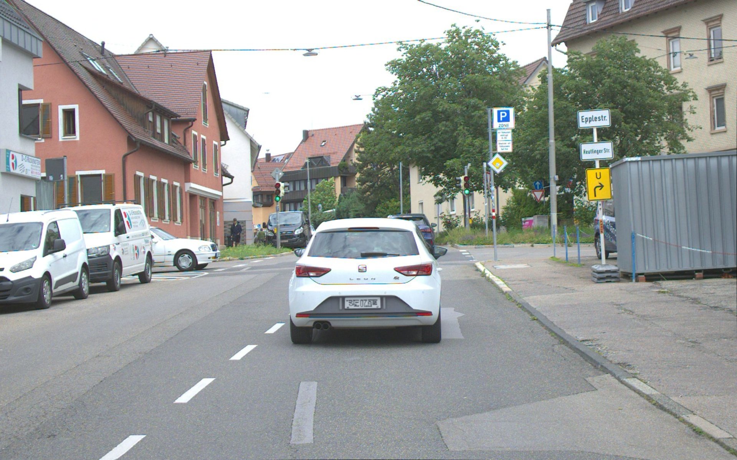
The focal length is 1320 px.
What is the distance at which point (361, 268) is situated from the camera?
14.1 m

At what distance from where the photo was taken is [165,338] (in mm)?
16843

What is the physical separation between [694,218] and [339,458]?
16.0m

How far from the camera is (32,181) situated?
35.7 meters

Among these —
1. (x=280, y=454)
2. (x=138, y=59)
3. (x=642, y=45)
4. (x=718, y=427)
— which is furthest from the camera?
(x=138, y=59)

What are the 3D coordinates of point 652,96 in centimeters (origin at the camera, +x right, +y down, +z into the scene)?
(1150, -517, 5286)

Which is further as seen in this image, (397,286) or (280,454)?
(397,286)

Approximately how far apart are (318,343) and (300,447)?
21.1ft

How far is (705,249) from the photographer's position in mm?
23154

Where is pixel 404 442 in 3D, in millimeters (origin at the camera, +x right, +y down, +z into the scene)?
(259, 1463, 8916)

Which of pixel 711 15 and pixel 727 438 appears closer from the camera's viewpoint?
pixel 727 438

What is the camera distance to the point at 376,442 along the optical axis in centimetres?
883

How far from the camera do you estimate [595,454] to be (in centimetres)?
839

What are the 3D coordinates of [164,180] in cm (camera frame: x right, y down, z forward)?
(-803, -178, 5252)

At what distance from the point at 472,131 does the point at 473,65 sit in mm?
4252

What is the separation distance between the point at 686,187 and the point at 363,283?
10.8 m

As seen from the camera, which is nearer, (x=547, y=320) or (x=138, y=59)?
(x=547, y=320)

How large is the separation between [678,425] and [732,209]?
14430 mm

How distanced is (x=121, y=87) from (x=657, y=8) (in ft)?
95.1

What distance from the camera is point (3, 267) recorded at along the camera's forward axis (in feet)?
75.5

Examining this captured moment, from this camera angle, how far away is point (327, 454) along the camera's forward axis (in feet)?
27.8

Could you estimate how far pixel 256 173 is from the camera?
77518mm

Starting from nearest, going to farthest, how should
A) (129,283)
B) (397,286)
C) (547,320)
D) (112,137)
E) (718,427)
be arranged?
(718,427)
(397,286)
(547,320)
(129,283)
(112,137)
